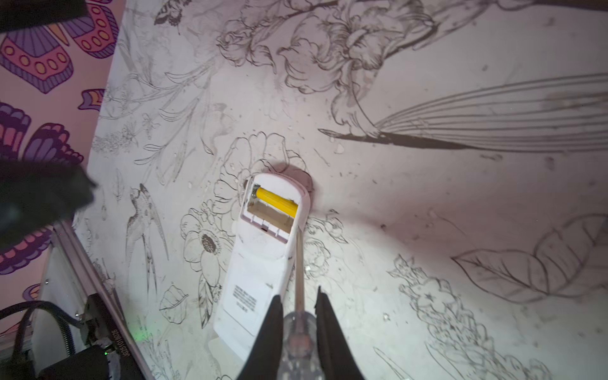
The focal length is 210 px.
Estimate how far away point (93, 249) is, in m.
0.352
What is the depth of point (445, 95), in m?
0.131
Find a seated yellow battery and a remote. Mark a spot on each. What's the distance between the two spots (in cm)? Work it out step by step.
Seated yellow battery: pixel (278, 202), depth: about 16.4 cm
Remote: pixel (263, 263), depth: about 16.9 cm
Difference across the image: about 4.7 cm
Depth difference = 16.9 - 16.4 = 0.5 cm
Total distance = sqrt(difference across the image^2 + depth difference^2) = sqrt(4.7^2 + 0.5^2) = 4.7 cm
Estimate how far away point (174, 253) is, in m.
0.250
